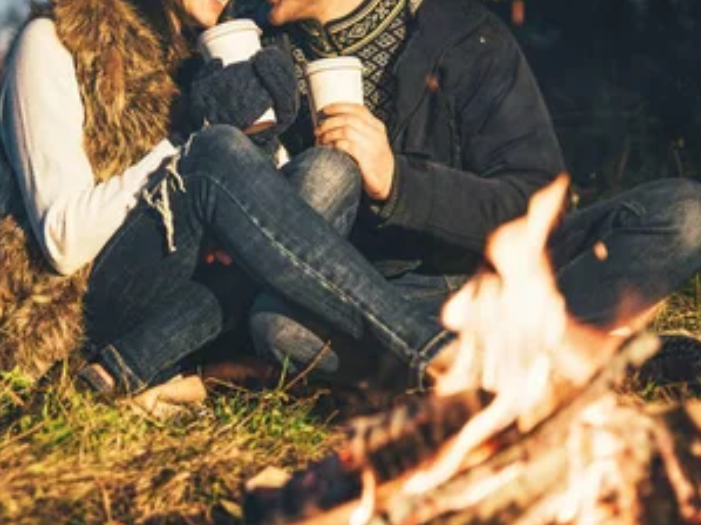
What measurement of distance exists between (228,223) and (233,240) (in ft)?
0.16

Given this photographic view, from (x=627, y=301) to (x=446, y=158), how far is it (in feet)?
2.83

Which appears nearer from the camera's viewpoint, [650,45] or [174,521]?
[174,521]

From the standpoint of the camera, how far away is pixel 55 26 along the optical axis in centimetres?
290

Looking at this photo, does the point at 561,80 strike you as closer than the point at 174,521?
No

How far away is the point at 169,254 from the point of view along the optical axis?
9.49 ft

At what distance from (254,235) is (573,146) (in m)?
4.15

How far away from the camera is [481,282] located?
2.51 meters

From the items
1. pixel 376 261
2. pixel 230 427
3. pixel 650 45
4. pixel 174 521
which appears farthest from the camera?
pixel 650 45

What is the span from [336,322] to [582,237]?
40.3 inches

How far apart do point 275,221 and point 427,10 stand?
1.26 metres

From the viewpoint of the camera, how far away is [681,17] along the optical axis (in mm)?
8529

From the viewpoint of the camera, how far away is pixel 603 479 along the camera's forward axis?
6.49 ft

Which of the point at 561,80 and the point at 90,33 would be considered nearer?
the point at 90,33

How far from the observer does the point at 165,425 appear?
106 inches

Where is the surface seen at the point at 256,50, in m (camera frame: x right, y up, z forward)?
(-0.29, 0.66, 2.88)

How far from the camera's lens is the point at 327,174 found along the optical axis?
281 centimetres

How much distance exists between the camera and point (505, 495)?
5.99 ft

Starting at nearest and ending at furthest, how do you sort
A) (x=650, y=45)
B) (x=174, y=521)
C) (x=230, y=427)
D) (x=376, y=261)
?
(x=174, y=521), (x=230, y=427), (x=376, y=261), (x=650, y=45)

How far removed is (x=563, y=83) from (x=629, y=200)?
191 inches

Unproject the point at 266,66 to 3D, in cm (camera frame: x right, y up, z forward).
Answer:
(-26, 59, 280)

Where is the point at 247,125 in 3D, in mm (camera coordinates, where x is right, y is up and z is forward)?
(-319, 423, 2848)

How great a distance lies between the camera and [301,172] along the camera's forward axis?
2.81 metres
